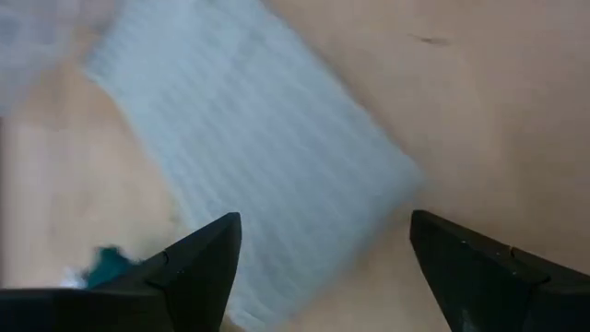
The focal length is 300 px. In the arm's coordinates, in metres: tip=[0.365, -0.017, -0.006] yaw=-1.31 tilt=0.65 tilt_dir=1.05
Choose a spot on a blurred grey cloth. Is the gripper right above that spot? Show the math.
Blurred grey cloth: pixel (249, 158)
Spot straight below the gripper: (336, 218)
Error right in the picture ≈ -0.043 m
Error up in the picture ≈ 0.027 m
Picture right, in the arm's axes = (cos(yaw), sin(yaw)) = (cos(-1.31), sin(-1.31)) = (0.258, -0.966)
Picture up, in the arm's axes = (-sin(yaw), cos(yaw)) = (0.966, 0.258)
Move = error right × picture right + error up × picture up = -0.043 × (0.258, -0.966) + 0.027 × (0.966, 0.258) = (0.015, 0.049) m
Target = tip + move = (0.365, -0.017) + (0.015, 0.049) = (0.380, 0.032) m
Distance to move = √(0.015² + 0.049²) = 0.051 m
Lined up (within 0.02 m)? 0.051 ≥ 0.02, so no
